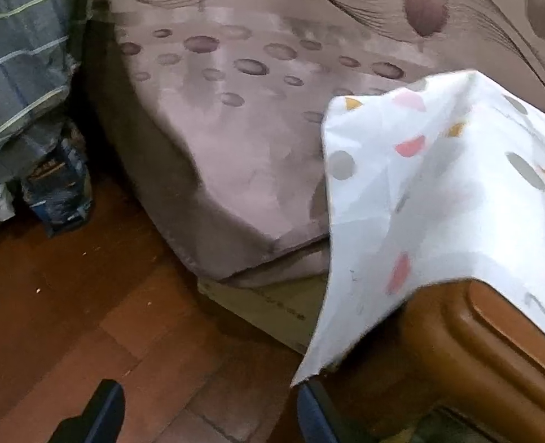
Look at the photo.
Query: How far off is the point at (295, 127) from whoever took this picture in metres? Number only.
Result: 0.454
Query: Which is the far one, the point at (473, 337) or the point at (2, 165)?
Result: point at (2, 165)
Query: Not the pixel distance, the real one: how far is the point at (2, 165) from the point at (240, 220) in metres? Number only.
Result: 0.510
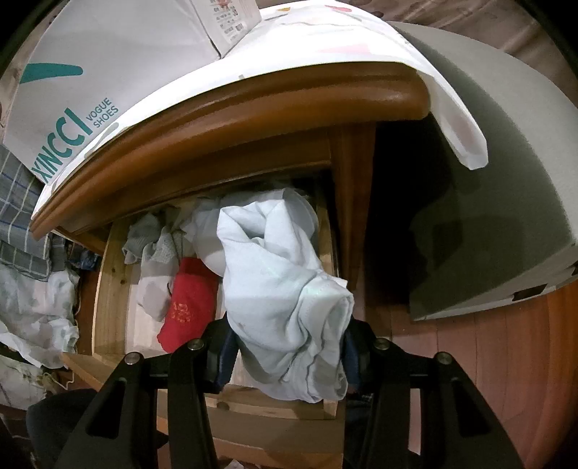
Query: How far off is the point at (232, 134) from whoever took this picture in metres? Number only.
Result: 0.084
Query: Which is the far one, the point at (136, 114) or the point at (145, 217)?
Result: point at (145, 217)
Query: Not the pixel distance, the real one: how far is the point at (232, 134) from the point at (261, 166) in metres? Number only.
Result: 0.066
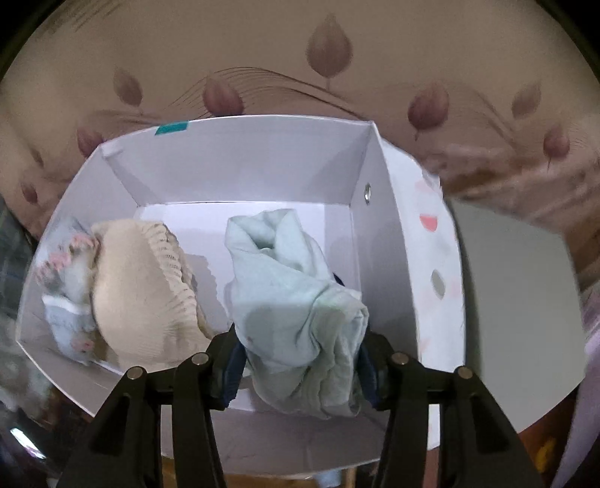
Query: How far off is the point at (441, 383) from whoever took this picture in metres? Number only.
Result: 0.063
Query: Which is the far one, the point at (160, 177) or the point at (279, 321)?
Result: point at (160, 177)
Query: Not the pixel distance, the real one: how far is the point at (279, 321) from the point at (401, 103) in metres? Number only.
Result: 0.330
